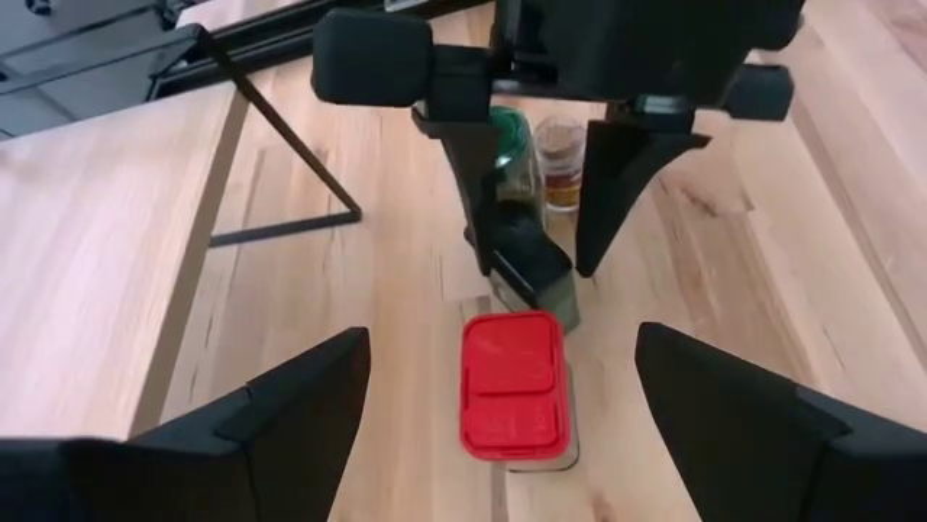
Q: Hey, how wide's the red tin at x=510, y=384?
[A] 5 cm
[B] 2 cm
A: A
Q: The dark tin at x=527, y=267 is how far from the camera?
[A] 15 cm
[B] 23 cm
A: B
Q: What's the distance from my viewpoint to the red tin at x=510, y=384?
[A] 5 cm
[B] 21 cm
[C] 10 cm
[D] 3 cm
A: B
